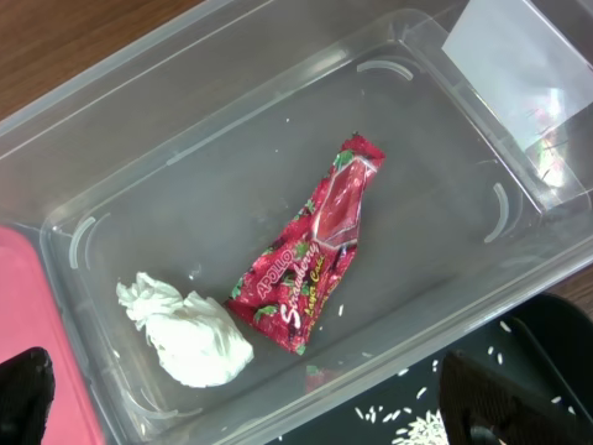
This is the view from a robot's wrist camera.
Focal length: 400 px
Q1. How far is it, along the gripper's heading, from the fingertips to the red wrapper near (288, 283)?
A1. 0.133 metres

Q2. How far left or right should I steer the arm to line up with the red wrapper near (288, 283)?
A2. right: 0.026 metres

